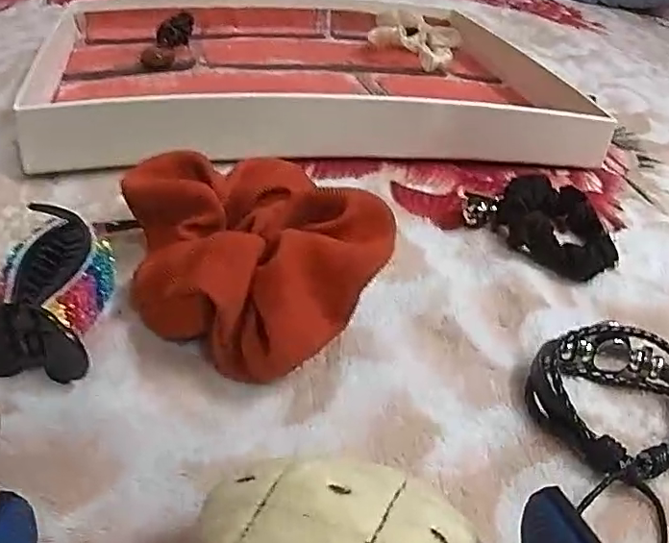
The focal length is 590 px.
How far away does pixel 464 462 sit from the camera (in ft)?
0.53

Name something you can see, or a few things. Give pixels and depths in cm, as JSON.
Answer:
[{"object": "rust scrunchie", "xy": [252, 260], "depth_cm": 17.1}, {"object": "white tray", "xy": [311, 138], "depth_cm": 28.4}]

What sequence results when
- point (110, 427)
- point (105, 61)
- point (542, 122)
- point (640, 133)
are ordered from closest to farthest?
1. point (110, 427)
2. point (542, 122)
3. point (105, 61)
4. point (640, 133)

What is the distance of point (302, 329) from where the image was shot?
16.9cm

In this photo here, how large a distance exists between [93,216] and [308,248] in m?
0.12

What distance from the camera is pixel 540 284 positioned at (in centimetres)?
23.7

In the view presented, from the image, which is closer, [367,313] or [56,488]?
[56,488]

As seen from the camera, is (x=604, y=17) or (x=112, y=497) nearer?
(x=112, y=497)

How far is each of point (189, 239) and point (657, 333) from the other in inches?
7.43

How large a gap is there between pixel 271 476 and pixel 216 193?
0.12 m

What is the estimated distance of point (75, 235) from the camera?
0.20 metres

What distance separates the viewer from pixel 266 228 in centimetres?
18.2

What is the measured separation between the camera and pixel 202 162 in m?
0.21

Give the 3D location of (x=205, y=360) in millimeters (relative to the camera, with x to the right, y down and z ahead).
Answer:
(-41, 28, 184)

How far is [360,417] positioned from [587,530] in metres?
0.09

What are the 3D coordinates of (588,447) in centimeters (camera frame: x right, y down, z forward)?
(7.5, 4.9, 15.7)

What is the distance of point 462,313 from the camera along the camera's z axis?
0.709ft

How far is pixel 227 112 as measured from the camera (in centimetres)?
26.3
